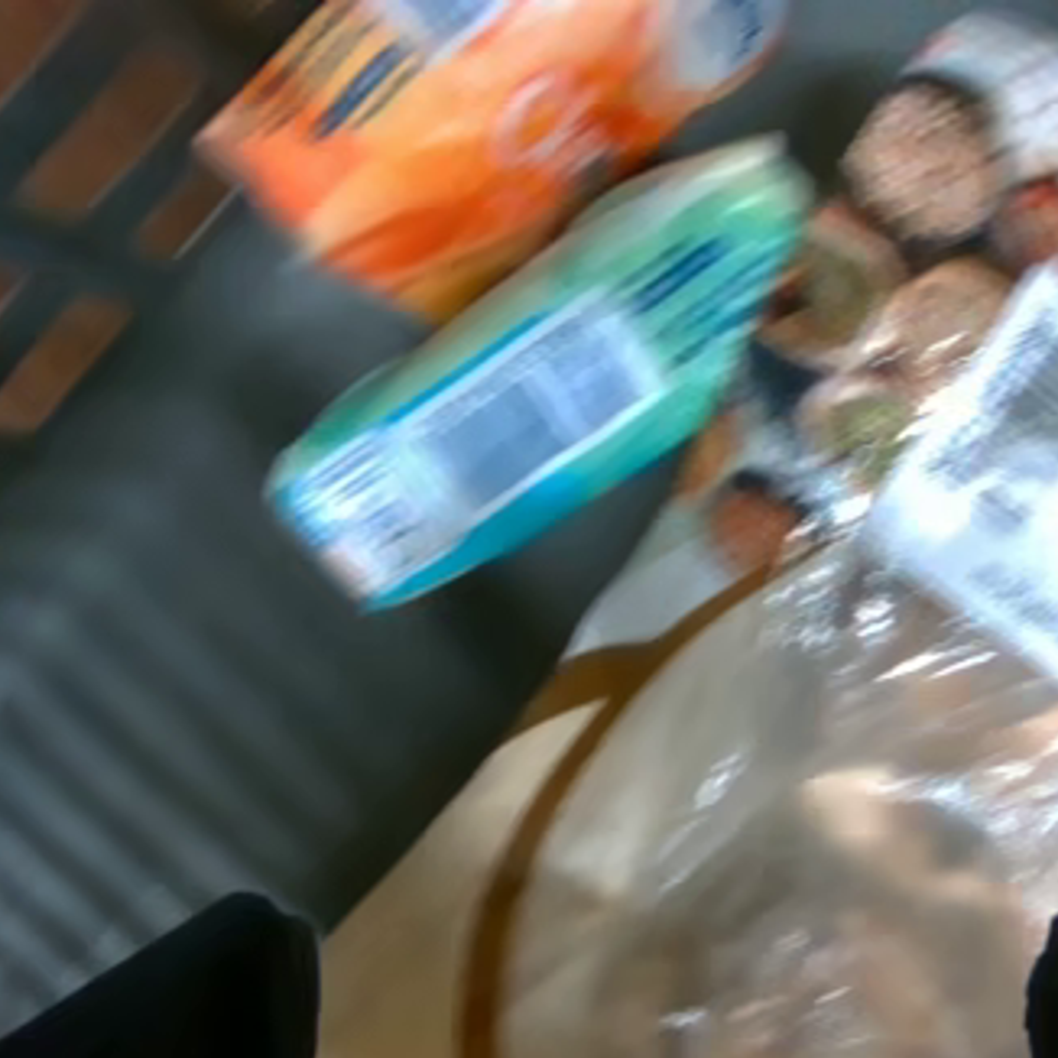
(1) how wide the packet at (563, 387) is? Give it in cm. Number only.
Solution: 2.8
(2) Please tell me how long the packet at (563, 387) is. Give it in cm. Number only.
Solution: 7.6
